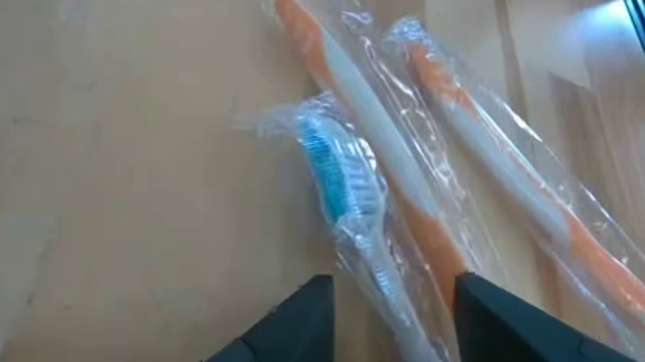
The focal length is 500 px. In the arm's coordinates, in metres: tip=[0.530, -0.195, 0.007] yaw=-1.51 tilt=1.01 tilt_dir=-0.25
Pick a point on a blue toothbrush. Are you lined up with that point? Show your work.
Blue toothbrush: pixel (367, 251)
Spot straight below the gripper: (384, 299)
Offset right in the picture ~ -0.005 m
Offset up in the picture ~ 0.010 m
Picture right, in the arm's axes = (cos(yaw), sin(yaw)) = (cos(-1.51), sin(-1.51)) = (0.061, -0.998)
Picture up, in the arm's axes = (-sin(yaw), cos(yaw)) = (0.998, 0.061)
Move = offset right * picture right + offset up * picture up = -0.005 * (0.061, -0.998) + 0.010 * (0.998, 0.061) = (0.010, 0.006) m
New position = tip + move = (0.530, -0.195) + (0.010, 0.006) = (0.540, -0.189) m
Distance to move = sqrt(0.010**2 + 0.006**2) = 0.012 m
Lined up (within 0.02 m)? 0.012 < 0.02, so yes
